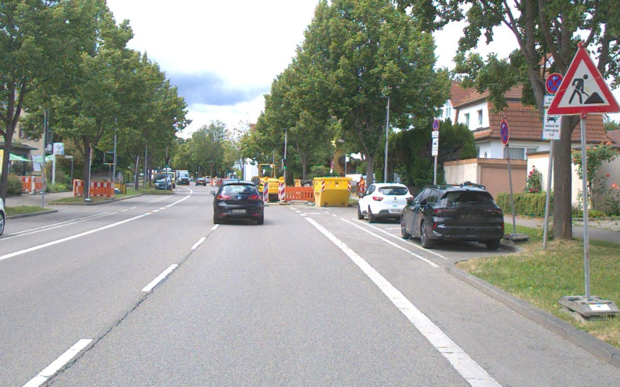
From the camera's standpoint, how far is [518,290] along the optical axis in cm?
1002

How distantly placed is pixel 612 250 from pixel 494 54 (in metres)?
7.25

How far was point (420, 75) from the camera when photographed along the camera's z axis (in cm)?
4019

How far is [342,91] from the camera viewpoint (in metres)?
40.5

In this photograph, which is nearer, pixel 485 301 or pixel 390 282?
pixel 485 301

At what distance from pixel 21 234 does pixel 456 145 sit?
30.2 m

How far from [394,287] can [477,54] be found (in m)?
11.8

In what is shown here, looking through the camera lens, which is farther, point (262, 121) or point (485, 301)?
point (262, 121)

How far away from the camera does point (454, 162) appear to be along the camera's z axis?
4152 centimetres

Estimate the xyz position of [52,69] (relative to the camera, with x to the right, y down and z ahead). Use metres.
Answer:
(-10.08, -4.64, 27.50)

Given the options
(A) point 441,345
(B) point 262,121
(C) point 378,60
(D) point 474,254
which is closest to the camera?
(A) point 441,345

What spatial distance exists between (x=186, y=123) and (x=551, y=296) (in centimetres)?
5636

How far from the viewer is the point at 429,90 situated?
40.3 meters

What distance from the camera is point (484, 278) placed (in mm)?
10899

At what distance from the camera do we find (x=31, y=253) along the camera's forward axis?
46.6 ft

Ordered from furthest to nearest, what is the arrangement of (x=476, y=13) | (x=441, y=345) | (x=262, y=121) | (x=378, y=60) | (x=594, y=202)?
(x=262, y=121), (x=378, y=60), (x=594, y=202), (x=476, y=13), (x=441, y=345)

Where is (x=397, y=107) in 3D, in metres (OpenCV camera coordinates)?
(5.38, -5.05, 43.88)

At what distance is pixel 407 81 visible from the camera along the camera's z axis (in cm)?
4135

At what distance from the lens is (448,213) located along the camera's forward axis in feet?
53.0

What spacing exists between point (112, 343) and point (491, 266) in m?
7.64

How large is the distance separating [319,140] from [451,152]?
29.5 m

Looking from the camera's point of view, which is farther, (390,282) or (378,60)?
(378,60)

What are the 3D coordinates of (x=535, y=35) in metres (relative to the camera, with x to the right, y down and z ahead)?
(5.33, -3.55, 16.87)
